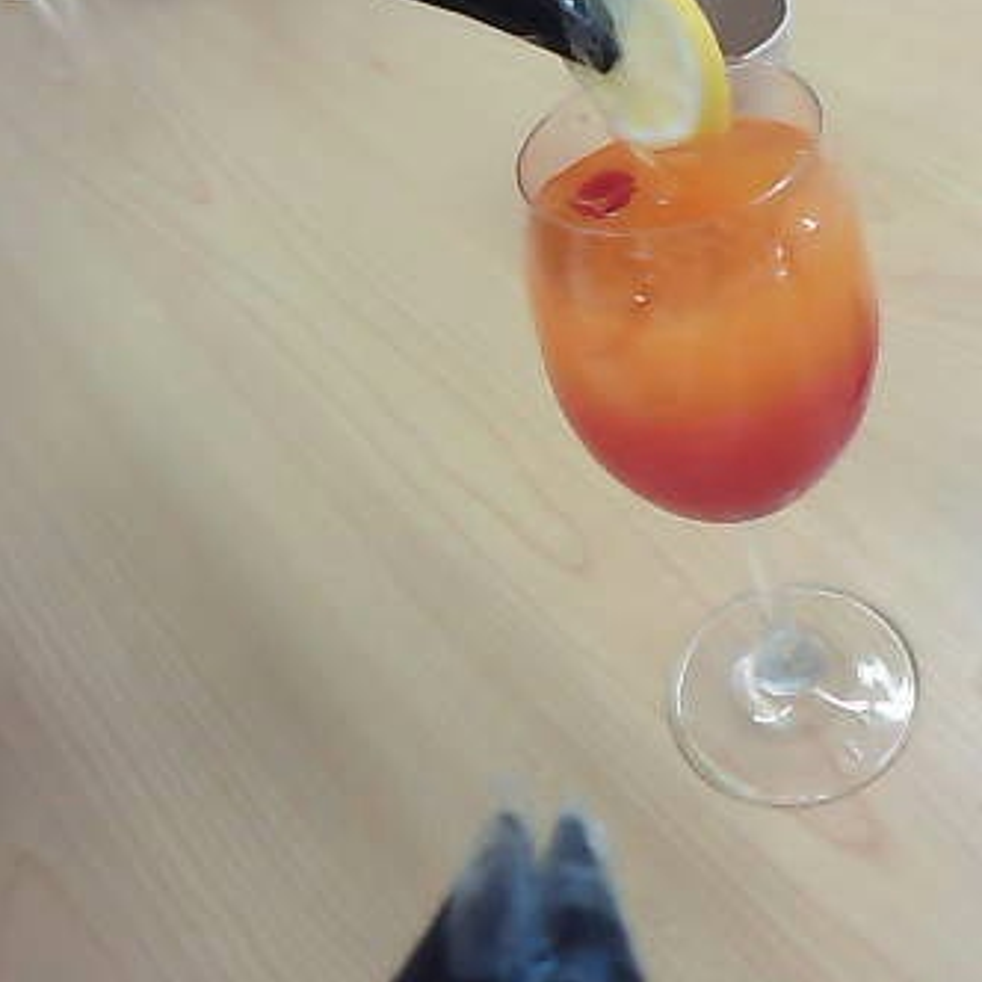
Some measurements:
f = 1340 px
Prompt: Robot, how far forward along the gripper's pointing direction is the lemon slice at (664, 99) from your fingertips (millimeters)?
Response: 211 millimeters or so.

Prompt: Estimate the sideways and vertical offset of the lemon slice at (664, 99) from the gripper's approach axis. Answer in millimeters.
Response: It's 3 millimeters to the right and 30 millimeters down.

